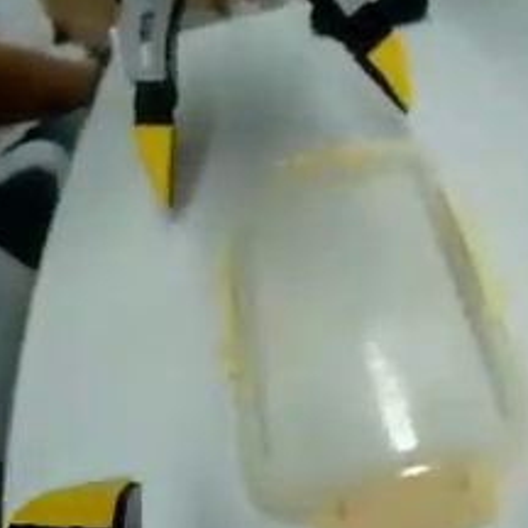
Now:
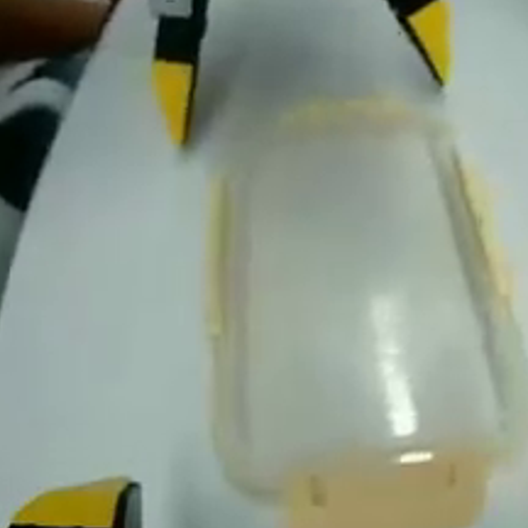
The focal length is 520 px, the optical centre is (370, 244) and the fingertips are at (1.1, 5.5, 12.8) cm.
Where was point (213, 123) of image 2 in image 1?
[199, 181]
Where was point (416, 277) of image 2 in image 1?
[412, 304]
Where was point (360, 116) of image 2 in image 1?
[347, 158]
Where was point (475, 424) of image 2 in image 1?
[479, 434]
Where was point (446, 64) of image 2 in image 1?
[409, 99]
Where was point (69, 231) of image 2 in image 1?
[79, 287]
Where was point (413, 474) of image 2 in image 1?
[427, 484]
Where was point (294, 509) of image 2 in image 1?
[316, 524]
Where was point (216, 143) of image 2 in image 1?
[204, 200]
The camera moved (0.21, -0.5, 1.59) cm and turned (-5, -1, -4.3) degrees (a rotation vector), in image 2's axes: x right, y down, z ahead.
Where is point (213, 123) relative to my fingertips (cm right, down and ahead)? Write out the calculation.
Same point in image 1: (199, 181)
Lens distortion: small
Corrected for the turn = (199, 181) rotated by (5, 1, 4.3) degrees = (213, 122)
Parallax in y = 122 - 123 = -1 px, too small to triangulate
Depth by eye ≈ 27.7 cm
Right of the camera ≈ -8.8 cm
Down from the camera ≈ -6.8 cm
From the fingertips = (right, down, depth) - fingertips = (-8.8, -6.8, 27.7) - (1.1, 5.5, 12.8) = (-9.9, -12.3, 14.9) cm
Is that point where the fingertips would close? no
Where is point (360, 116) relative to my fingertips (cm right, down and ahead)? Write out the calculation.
Same point in image 1: (347, 158)
Lens distortion: small
Corrected for the turn = (347, 158) rotated by (5, 1, 4.3) degrees = (364, 109)
Parallax in y = 109 - 116 = -7 px, too small to triangulate
Depth by eye ≈ 26.8 cm
Right of the camera ≈ -0.5 cm
Down from the camera ≈ -6.8 cm
From the fingertips = (right, down, depth) - fingertips = (-0.5, -6.8, 26.8) - (1.1, 5.5, 12.8) = (-1.6, -12.3, 14.0) cm
Is that point where the fingertips would close? no
